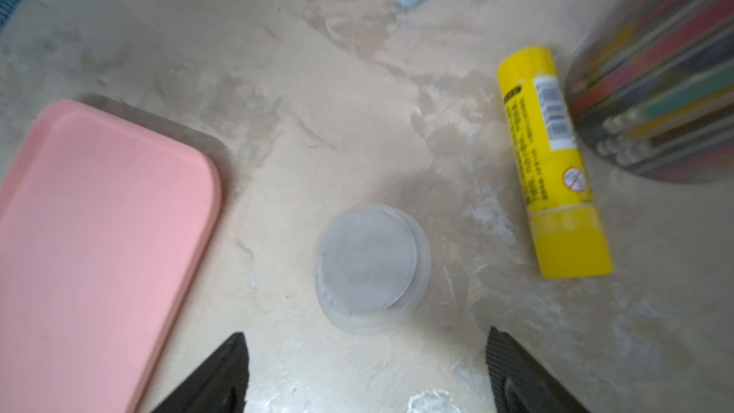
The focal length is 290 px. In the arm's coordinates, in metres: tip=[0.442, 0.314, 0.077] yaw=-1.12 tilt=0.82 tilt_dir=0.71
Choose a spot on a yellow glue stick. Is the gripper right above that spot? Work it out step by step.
Yellow glue stick: at (565, 222)
Going straight down, the gripper lands at: (400, 332)
Gap right in the picture ≈ 0.073 m
Gap up in the picture ≈ 0.043 m
Picture right, in the arm's axes = (cos(yaw), sin(yaw)) = (cos(-1.12), sin(-1.12)) = (0.436, -0.900)
Picture up, in the arm's axes = (-sin(yaw), cos(yaw)) = (0.900, 0.436)
Move = gap right · picture right + gap up · picture up = 0.073 · (0.436, -0.900) + 0.043 · (0.900, 0.436) = (0.071, -0.047) m
New position = tip + move = (0.442, 0.314) + (0.071, -0.047) = (0.513, 0.267) m
Length of the move = √(0.071² + (-0.047)²) = 0.085 m
Lined up (within 0.02 m)? 0.085 ≥ 0.02, so no
